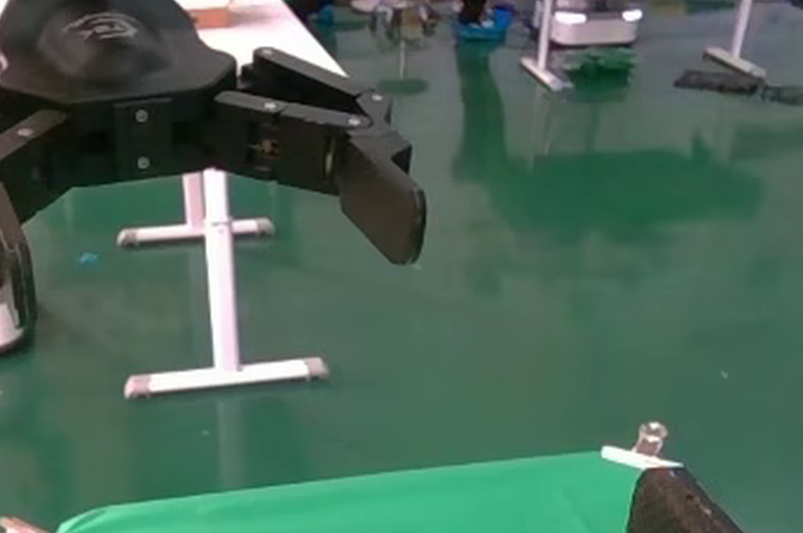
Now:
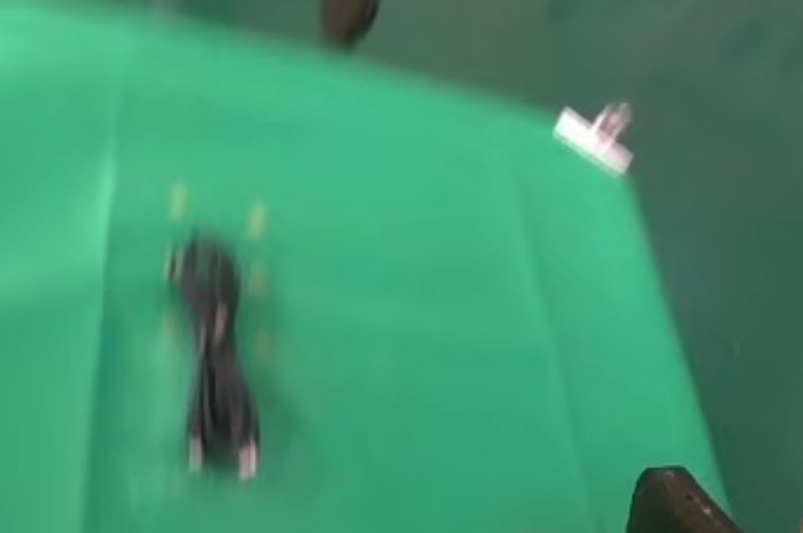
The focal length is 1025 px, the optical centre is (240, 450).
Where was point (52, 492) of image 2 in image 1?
out of view
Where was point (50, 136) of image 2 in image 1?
out of view
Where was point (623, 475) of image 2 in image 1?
out of view
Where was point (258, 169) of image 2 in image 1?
out of view
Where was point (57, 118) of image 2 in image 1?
out of view
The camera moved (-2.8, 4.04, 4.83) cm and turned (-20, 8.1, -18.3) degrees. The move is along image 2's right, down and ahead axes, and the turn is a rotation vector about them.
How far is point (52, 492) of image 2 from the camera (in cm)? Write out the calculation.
In image 1: out of view, so can't triangulate
Depth by eye ≈ 62.5 cm
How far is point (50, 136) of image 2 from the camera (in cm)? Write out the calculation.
In image 1: out of view, so can't triangulate
Depth by eye ≈ 83.4 cm
